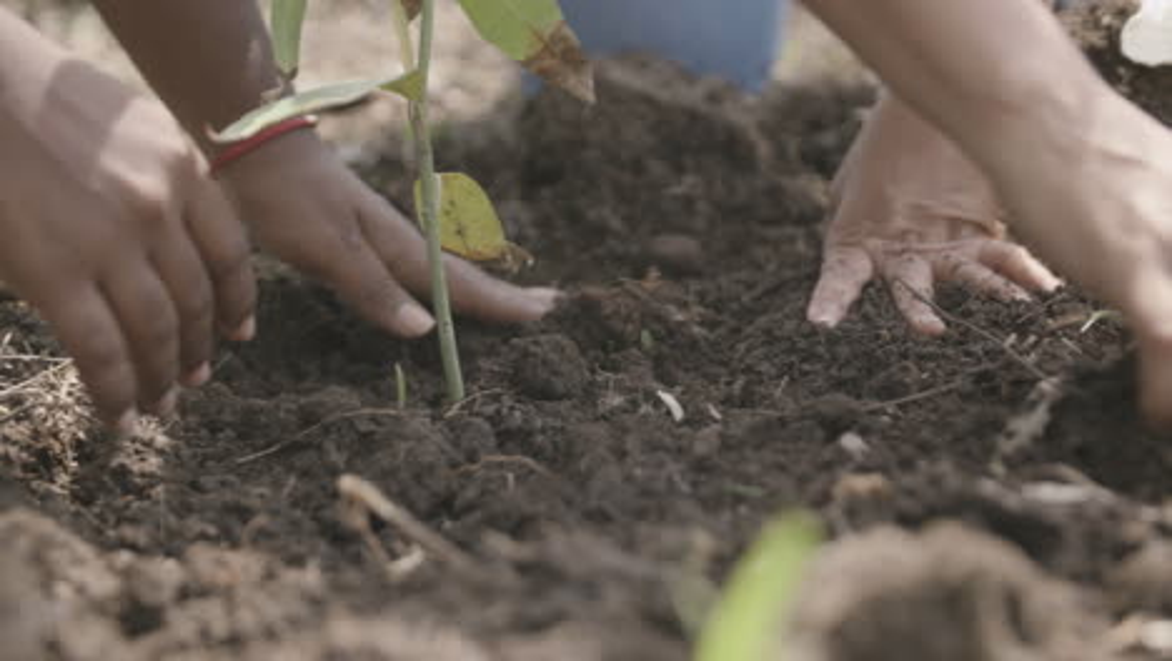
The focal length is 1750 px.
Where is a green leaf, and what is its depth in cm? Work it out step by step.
Position in the image: (319, 103)
Edges: (211, 136), (421, 76)
Size in pixels = √((421 − 211)² + (136 − 76)²) = 218 px
Physical size ≈ 8.9 cm
Depth = focal length × physical size / size in pixels = 1750 × 8.9 / 218 = 71.4 cm
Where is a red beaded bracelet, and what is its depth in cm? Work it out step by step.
Position in the image: (259, 141)
Edges: (211, 166), (314, 116)
Size in pixels = √((314 − 211)² + (166 − 116)²) = 114 px
Physical size ≈ 5.7 cm
Depth = focal length × physical size / size in pixels = 1750 × 5.7 / 114 = 87.5 cm
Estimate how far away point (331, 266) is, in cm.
91.6
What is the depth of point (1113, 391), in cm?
71.7
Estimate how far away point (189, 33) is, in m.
0.929
